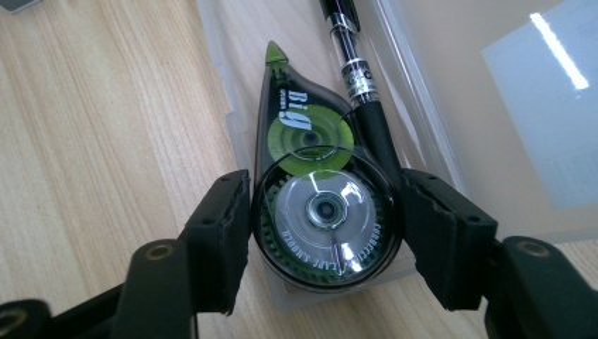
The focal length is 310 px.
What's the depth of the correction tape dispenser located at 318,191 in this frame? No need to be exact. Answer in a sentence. The correction tape dispenser located at 318,191 has a depth from the camera of 0.09 m.
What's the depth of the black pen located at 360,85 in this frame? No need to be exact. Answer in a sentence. The black pen located at 360,85 has a depth from the camera of 0.13 m.
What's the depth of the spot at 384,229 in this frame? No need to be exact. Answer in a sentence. The spot at 384,229 has a depth from the camera of 0.09 m.
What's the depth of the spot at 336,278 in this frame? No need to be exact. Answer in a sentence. The spot at 336,278 has a depth from the camera of 0.08 m.
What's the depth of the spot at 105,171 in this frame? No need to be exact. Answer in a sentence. The spot at 105,171 has a depth from the camera of 0.14 m.
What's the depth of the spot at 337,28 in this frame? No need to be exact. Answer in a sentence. The spot at 337,28 has a depth from the camera of 0.13 m.
